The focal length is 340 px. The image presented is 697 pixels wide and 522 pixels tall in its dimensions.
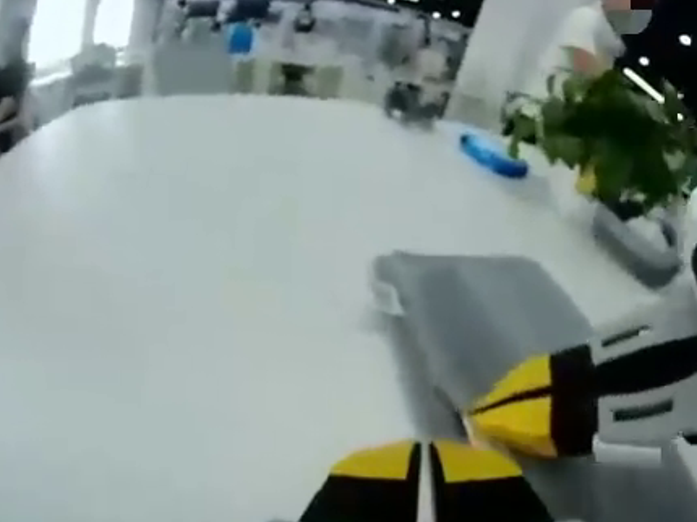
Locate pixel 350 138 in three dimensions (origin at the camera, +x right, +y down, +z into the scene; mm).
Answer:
(-2, -233, 631)

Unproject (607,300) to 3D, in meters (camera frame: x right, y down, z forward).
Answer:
(0.307, 0.041, 0.327)

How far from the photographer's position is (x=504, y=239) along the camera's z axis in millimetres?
398

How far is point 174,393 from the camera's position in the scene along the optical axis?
0.566 ft

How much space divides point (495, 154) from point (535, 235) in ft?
0.982

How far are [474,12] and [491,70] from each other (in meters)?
1.819

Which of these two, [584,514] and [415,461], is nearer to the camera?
[415,461]

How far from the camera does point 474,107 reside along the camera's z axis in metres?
3.121

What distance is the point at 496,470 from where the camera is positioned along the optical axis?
0.075 metres

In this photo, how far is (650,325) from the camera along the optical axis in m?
0.111

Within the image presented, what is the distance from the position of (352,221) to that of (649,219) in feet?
1.621

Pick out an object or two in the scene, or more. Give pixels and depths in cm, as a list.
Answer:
- plant [616, 128]: 39.0 cm
- grey towel [535, 331]: 25.1 cm
- small white tag [388, 297]: 26.4 cm
- white counter [162, 292]: 23.6 cm

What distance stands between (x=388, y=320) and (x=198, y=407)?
147 mm

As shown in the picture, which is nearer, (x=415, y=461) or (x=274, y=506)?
(x=415, y=461)

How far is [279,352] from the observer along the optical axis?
0.211 meters

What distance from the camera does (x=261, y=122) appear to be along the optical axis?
65.2 cm

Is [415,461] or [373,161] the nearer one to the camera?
[415,461]

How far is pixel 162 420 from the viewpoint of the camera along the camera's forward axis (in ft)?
0.513
